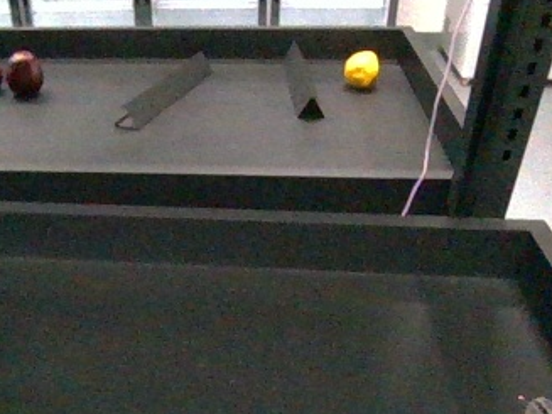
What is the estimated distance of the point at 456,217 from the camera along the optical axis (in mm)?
899

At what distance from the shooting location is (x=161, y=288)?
801mm

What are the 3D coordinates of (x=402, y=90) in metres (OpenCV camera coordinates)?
(0.257, -0.237, 1.460)

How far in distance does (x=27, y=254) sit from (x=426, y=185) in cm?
53.2

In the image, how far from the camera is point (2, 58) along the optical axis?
1.59 meters

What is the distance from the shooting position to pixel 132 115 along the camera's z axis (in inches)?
49.62

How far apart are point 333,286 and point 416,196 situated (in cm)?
18.9

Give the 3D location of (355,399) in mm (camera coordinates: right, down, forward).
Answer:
(77, 188, 657)

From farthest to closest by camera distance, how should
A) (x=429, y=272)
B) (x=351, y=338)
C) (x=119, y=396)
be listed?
(x=429, y=272) → (x=351, y=338) → (x=119, y=396)

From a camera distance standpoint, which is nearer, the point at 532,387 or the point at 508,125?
the point at 532,387

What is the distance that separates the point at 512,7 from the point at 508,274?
311mm

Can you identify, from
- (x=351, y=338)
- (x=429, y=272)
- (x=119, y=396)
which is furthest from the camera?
(x=429, y=272)

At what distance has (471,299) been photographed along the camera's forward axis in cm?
81.9

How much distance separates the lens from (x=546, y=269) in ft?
2.59

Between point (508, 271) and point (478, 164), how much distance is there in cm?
13.6

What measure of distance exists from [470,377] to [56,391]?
416 mm

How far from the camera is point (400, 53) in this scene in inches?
62.79

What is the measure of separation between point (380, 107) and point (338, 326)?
70.0cm

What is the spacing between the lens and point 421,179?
92.2cm

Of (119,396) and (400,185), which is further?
(400,185)

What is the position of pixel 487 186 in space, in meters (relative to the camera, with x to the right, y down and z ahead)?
(0.251, -0.022, 0.854)

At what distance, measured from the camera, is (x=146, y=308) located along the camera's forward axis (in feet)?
2.50

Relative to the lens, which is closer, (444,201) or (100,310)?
(100,310)
